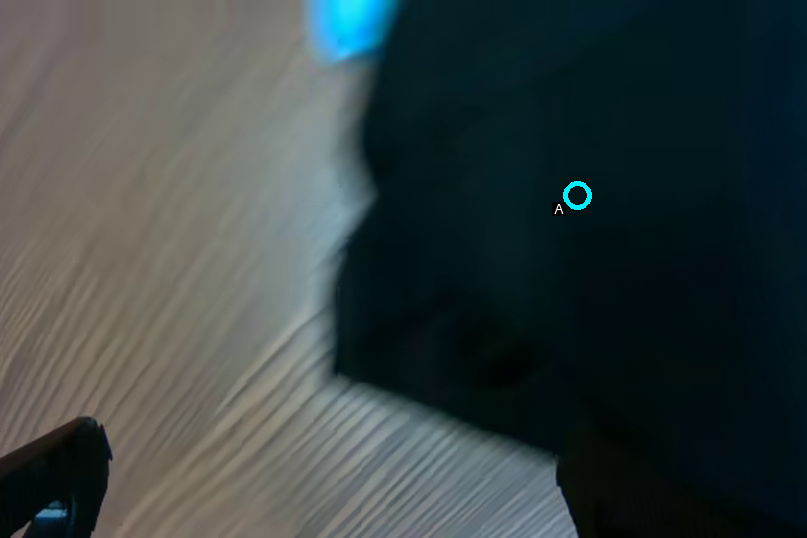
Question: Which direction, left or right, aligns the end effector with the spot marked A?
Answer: right

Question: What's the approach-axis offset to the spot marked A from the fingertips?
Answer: roughly 9.3 cm

